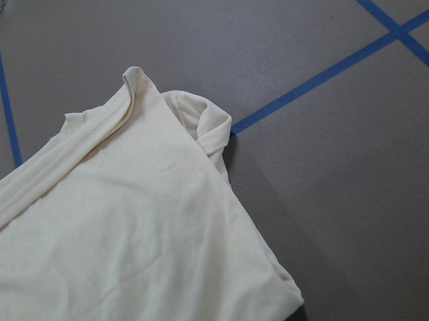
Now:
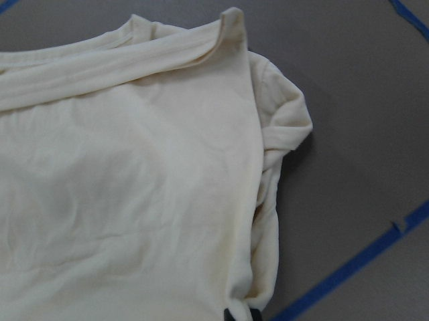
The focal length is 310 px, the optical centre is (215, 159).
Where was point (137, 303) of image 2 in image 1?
out of view
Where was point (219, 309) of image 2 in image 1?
out of view
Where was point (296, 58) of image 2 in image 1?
out of view
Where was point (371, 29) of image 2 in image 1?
out of view
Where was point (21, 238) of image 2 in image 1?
out of view
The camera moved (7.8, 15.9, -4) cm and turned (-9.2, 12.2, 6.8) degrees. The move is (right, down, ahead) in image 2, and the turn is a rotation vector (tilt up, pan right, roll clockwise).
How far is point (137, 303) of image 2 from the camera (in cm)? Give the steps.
Same point in image 1: out of view, so can't triangulate
Depth ≈ 23.2 cm
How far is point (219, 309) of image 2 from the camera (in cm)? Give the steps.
Same point in image 1: out of view, so can't triangulate
Depth ≈ 21.3 cm
